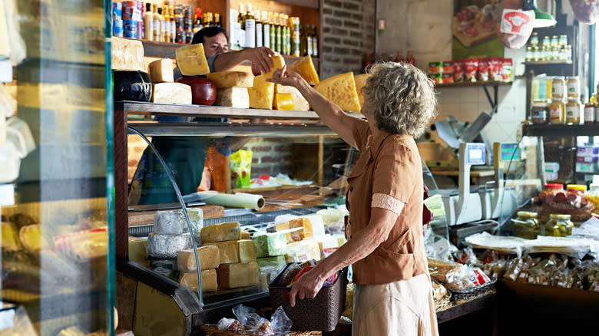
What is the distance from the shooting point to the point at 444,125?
19.1ft

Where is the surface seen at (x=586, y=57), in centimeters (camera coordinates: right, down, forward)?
(299, -115, 613)

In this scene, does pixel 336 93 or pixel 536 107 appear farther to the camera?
pixel 536 107

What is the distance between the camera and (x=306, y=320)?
1.85 m

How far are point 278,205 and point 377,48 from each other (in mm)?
4621

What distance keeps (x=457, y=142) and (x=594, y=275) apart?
288 centimetres

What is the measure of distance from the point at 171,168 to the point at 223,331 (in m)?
0.79

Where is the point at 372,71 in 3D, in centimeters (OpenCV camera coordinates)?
(24, -31, 191)

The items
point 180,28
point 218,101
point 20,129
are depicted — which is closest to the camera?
point 20,129

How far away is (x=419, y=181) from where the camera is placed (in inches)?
72.3

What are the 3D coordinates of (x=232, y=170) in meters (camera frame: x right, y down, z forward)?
(-0.35, 0.01, 3.09)

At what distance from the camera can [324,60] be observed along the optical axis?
6.11m

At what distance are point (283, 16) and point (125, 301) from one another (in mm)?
3965

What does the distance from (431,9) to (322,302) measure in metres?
5.76

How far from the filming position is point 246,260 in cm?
228

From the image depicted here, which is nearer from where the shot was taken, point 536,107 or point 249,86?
point 249,86

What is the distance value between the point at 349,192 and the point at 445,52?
5.29 metres

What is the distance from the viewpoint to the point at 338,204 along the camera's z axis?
3.14m

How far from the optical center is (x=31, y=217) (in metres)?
0.95

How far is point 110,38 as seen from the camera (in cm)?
96

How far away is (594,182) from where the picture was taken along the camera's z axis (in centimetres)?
359

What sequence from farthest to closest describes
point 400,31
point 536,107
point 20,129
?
point 400,31 → point 536,107 → point 20,129

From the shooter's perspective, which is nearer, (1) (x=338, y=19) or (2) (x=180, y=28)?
(2) (x=180, y=28)
